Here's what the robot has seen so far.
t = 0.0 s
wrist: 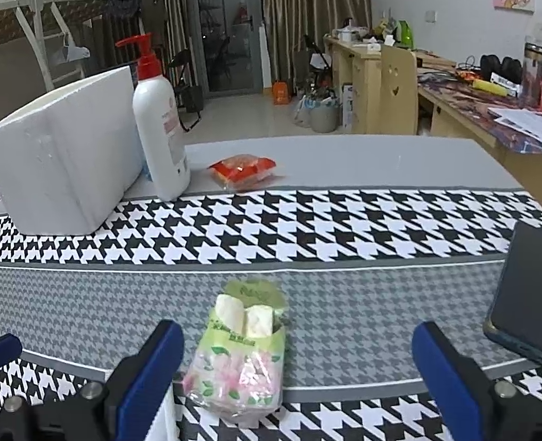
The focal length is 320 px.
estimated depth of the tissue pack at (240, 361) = 168 millimetres
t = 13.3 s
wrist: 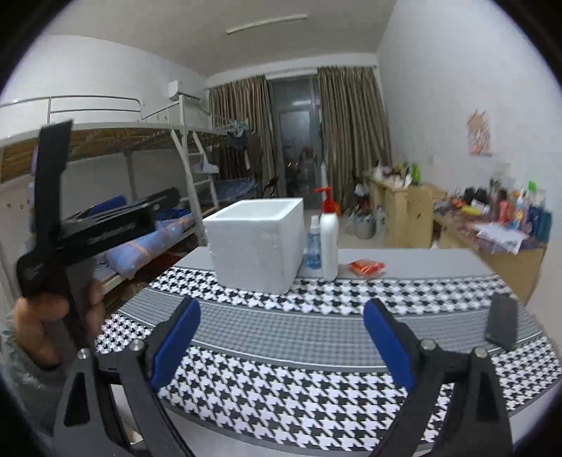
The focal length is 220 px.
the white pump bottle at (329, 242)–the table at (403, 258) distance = 247 millimetres
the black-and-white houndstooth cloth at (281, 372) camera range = 253 millimetres
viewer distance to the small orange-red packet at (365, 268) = 452 millimetres
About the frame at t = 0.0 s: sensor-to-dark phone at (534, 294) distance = 184 millimetres
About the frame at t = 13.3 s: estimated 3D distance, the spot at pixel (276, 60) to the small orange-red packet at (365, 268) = 4382 millimetres
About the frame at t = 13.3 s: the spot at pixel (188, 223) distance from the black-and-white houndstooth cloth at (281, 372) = 1948 millimetres
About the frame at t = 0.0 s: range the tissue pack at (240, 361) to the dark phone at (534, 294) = 231 millimetres
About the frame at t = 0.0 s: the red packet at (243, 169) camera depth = 362 millimetres
